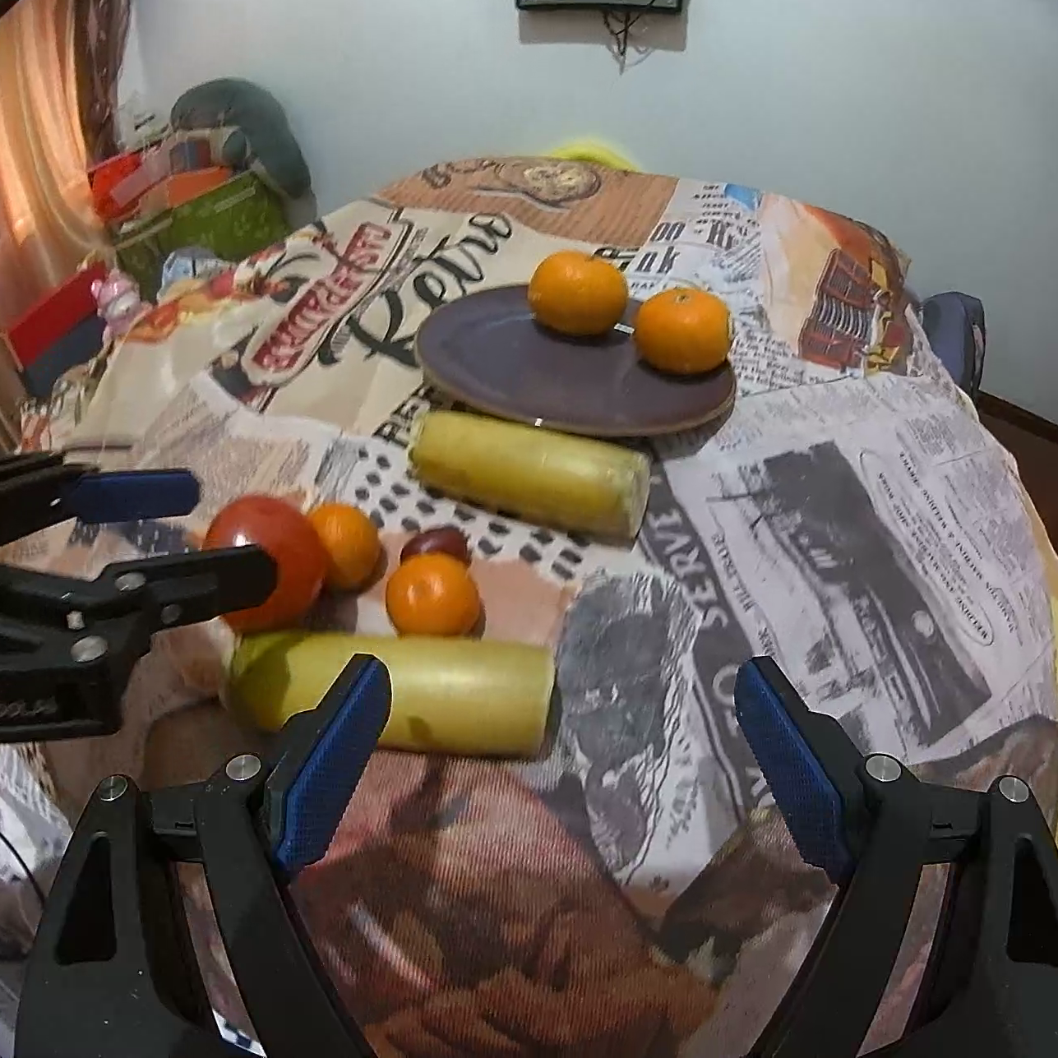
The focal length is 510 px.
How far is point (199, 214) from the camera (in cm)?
93.5
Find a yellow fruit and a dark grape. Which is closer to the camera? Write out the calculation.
Yellow fruit: at (411, 697), depth ≈ 14.3 cm
Dark grape: at (433, 545), depth ≈ 19.4 cm
Compare the depths: 14.3 < 19.4
Closer: yellow fruit
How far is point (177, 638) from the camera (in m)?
0.150
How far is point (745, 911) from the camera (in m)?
0.124
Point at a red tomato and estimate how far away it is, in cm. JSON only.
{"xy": [299, 554], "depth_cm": 15.1}
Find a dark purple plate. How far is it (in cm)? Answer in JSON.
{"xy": [542, 376], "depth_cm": 28.8}
